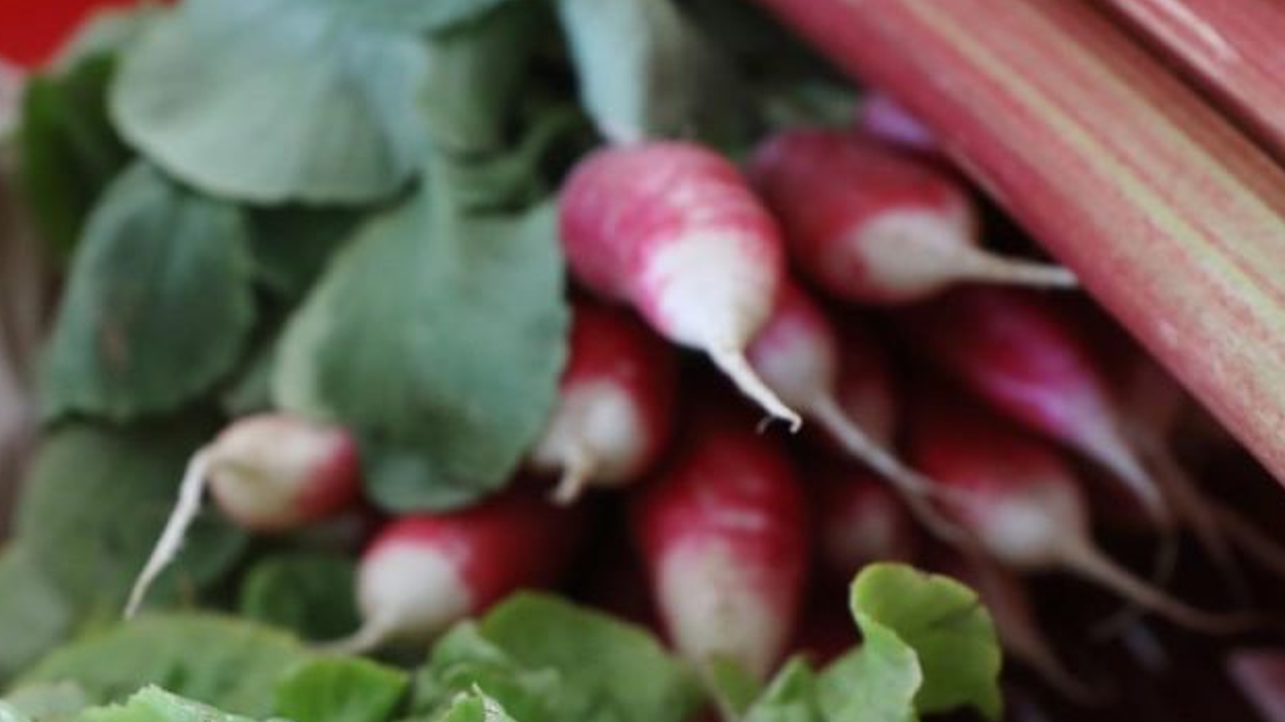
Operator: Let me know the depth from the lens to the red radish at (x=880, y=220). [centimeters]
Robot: 41.8 cm, roughly.
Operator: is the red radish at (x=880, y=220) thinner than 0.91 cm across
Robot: Nope.
